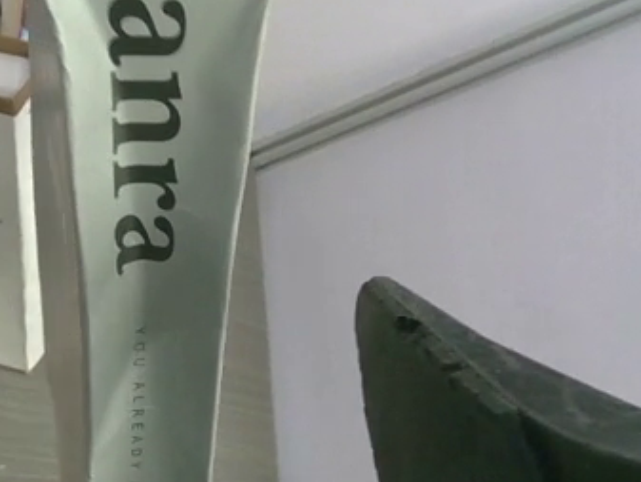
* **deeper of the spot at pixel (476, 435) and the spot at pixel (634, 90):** the spot at pixel (634, 90)
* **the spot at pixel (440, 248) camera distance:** 36.2 inches
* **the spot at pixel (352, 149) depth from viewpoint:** 40.0 inches
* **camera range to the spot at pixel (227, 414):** 34.3 inches
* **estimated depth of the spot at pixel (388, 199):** 38.2 inches
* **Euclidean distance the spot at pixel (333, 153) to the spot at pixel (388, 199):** 4.1 inches
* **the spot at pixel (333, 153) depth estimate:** 40.6 inches
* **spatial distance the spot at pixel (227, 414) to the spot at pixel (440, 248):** 11.3 inches
